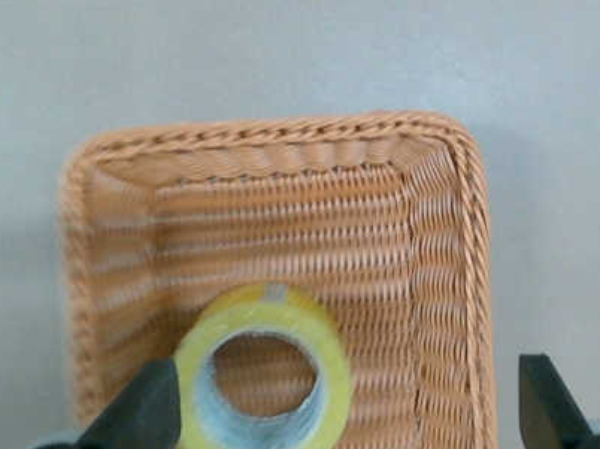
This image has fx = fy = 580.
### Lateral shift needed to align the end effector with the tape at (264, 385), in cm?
7.0 centimetres to the left

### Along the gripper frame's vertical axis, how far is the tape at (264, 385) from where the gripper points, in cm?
12.2 centimetres down

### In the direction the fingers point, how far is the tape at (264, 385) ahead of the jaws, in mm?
~214 millimetres

